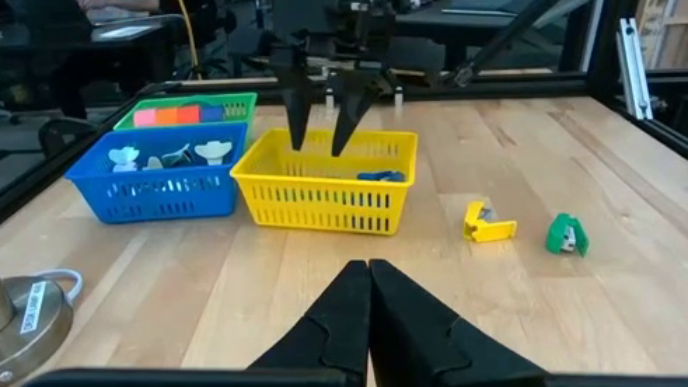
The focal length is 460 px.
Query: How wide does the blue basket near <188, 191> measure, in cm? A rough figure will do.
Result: 14 centimetres
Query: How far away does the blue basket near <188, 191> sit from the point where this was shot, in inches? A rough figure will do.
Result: 16 inches
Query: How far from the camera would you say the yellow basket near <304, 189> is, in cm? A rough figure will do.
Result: 37 centimetres
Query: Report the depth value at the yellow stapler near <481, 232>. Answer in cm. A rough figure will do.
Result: 36 centimetres
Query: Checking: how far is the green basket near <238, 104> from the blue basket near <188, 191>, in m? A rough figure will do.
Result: 0.21 metres
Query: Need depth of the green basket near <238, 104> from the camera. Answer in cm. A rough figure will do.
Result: 59 centimetres
